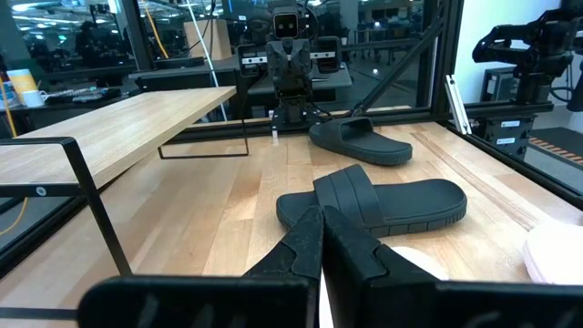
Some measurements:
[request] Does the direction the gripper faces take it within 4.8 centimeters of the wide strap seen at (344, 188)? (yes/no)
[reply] no
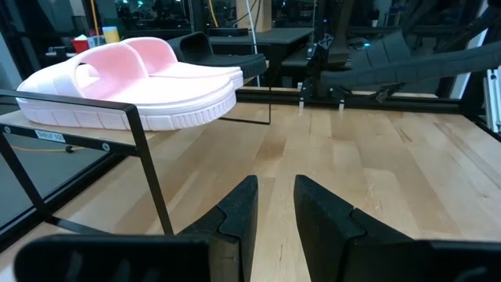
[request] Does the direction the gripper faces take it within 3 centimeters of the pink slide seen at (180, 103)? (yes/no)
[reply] no
